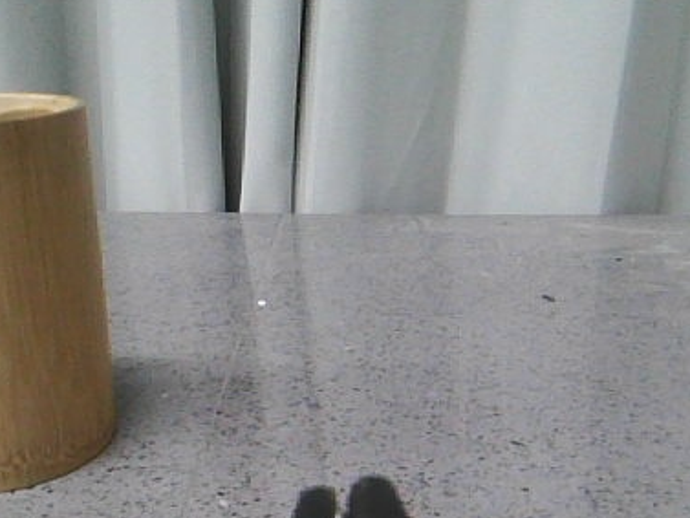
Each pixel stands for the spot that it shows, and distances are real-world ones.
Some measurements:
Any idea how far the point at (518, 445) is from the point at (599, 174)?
383 millimeters
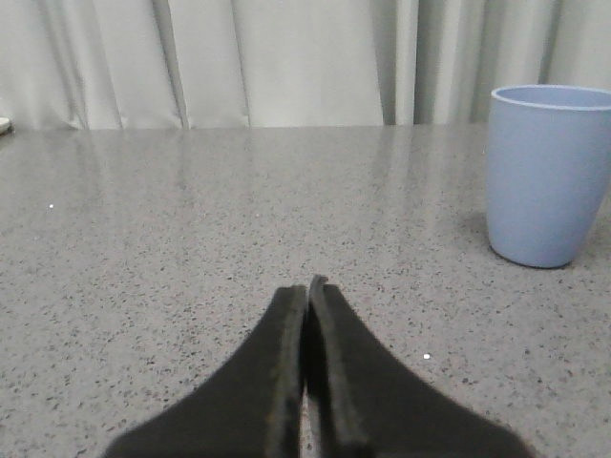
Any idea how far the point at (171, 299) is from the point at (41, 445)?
104 millimeters
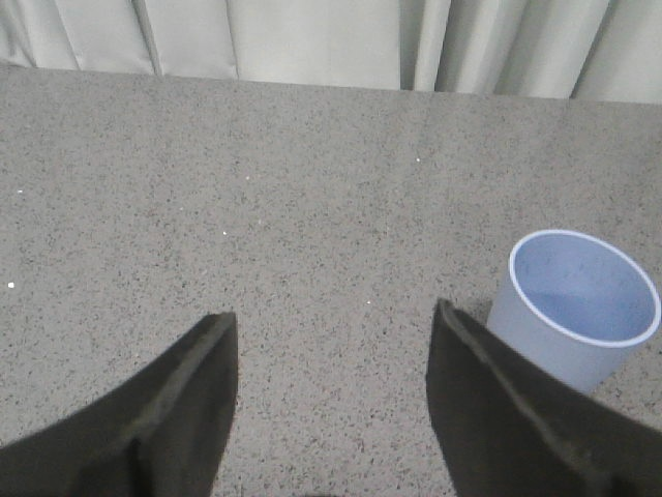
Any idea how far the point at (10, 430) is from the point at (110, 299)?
101 millimeters
